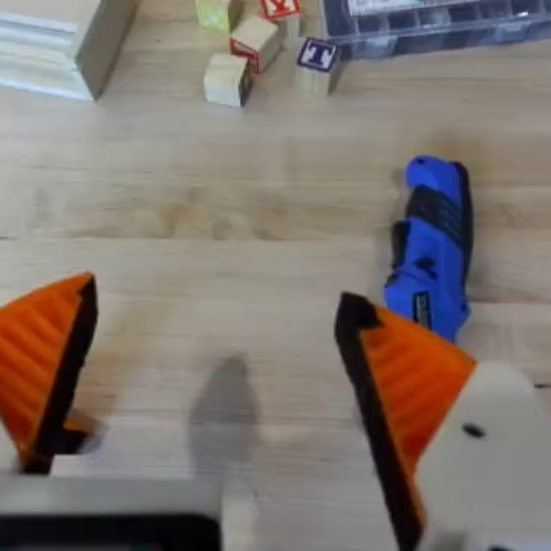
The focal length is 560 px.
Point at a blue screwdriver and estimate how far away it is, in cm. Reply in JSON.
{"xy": [436, 253], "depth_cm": 37.7}
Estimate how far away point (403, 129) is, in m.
0.451
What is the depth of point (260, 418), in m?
0.391
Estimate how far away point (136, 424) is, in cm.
39.9
